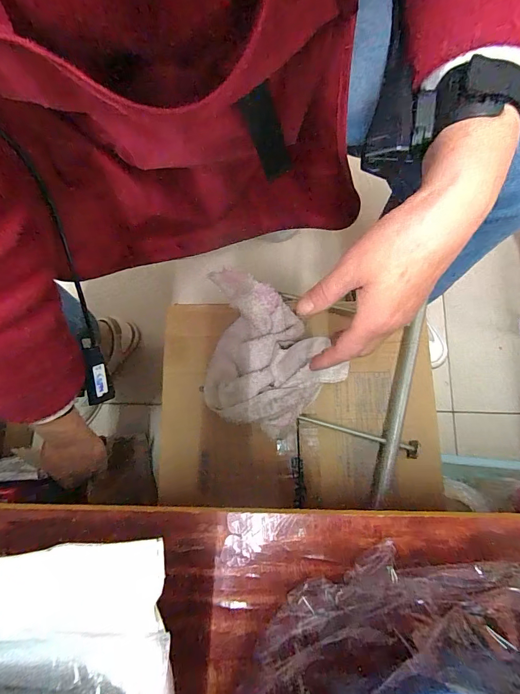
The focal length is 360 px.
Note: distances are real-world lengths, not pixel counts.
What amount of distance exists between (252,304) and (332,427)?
17.1 centimetres

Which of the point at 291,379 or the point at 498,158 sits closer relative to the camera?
the point at 498,158

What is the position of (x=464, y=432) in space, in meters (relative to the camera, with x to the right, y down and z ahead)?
(0.369, 0.154, 0.650)

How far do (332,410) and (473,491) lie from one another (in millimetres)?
345

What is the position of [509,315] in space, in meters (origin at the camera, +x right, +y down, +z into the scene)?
(0.485, -0.062, 0.703)

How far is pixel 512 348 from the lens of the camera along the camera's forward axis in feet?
2.246

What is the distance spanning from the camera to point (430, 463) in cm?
40.5

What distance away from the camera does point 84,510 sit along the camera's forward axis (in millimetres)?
203

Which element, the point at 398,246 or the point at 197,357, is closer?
the point at 398,246

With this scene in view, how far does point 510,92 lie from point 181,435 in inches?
16.03

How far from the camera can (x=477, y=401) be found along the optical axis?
67.0 cm

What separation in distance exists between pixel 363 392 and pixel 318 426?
0.067 meters

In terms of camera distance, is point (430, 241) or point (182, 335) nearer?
point (430, 241)

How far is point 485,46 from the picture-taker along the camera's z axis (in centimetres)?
20.7

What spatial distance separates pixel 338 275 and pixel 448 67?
14.1cm

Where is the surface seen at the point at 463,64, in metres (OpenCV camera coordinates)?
(0.121, -0.167, 0.214)

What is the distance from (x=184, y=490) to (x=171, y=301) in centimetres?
42.9

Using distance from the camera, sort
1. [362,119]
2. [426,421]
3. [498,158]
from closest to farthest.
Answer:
1. [498,158]
2. [362,119]
3. [426,421]

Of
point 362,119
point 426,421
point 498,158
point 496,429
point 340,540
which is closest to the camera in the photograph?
point 340,540

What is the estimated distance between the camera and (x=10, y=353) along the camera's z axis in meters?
0.288

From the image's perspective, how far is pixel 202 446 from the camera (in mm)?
423

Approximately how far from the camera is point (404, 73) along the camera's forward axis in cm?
25.2

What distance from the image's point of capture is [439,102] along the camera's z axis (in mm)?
234
